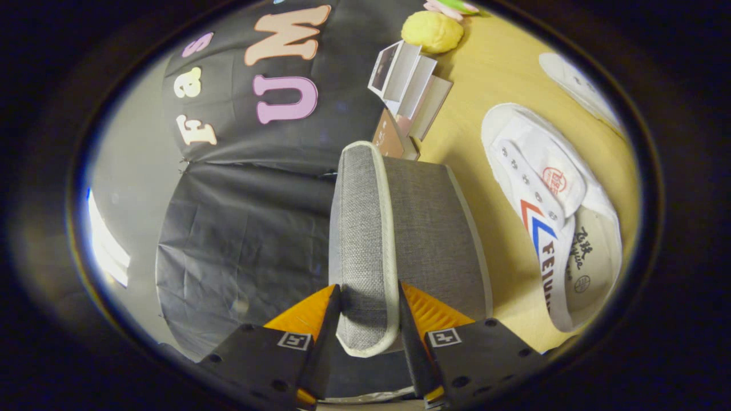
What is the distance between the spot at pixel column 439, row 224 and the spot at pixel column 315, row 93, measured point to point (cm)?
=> Around 81.4 cm.
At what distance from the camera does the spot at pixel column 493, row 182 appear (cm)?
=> Around 21.3 cm.
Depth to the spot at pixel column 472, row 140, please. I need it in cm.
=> Its depth is about 24.1 cm.
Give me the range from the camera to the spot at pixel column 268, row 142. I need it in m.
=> That's 0.852 m.
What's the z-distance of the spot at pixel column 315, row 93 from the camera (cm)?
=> It's about 63.1 cm away.
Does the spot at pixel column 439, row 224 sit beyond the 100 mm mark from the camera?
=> Yes
